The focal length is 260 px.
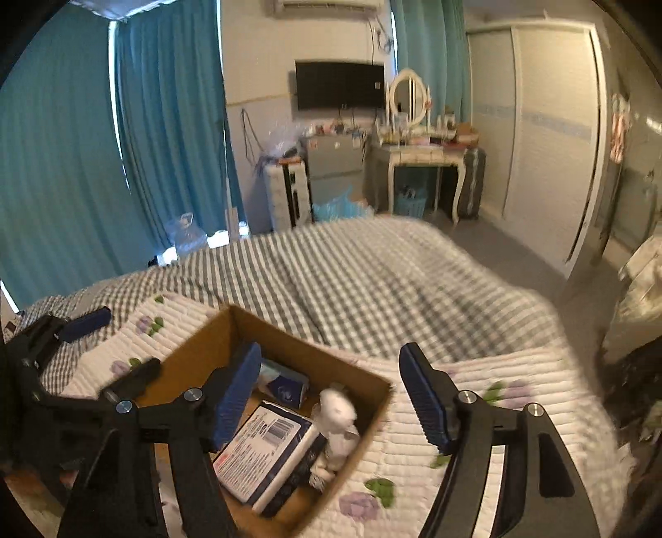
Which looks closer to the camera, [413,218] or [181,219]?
[181,219]

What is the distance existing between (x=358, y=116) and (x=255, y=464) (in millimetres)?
2203

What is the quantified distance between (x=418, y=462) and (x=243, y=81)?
7.281 ft

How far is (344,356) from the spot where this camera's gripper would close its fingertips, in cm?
23.6

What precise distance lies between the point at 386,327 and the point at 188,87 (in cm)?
217.1

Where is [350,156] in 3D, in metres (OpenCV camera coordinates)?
(0.145, -0.863, 1.673)

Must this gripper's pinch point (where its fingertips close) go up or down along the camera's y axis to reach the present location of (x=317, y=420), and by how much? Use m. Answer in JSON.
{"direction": "down", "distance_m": 0.111}

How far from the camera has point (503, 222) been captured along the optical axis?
1943mm

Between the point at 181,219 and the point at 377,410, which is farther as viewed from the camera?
the point at 181,219

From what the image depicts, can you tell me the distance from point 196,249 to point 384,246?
53.56 inches

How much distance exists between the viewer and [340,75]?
1.518 metres

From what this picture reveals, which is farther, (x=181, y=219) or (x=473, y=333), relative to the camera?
(x=181, y=219)

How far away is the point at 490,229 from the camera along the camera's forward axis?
1975mm

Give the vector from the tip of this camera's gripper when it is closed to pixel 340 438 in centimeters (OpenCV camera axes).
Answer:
(1.0, 12.6, 9.3)

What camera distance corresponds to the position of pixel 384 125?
180.7 cm

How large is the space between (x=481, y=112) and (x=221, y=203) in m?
2.563

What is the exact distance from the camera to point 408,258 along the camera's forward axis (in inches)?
19.72

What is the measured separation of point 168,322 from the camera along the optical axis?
1.292 ft

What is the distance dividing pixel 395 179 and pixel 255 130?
1207 mm

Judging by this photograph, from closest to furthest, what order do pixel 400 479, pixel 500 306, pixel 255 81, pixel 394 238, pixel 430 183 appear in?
pixel 400 479 → pixel 500 306 → pixel 394 238 → pixel 255 81 → pixel 430 183

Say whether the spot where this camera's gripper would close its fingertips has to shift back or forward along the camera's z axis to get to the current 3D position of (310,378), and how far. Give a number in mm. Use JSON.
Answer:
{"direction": "forward", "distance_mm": 154}

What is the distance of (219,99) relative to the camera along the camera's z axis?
149.5 cm

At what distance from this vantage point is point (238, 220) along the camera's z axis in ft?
6.764

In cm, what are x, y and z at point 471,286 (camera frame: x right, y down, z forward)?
(22.9, 1.4, 36.7)

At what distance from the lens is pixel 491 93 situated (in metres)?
1.513

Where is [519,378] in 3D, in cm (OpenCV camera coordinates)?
(23.5, 12.4, 23.4)

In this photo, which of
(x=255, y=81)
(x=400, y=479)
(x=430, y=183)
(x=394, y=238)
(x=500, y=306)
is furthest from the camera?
(x=430, y=183)
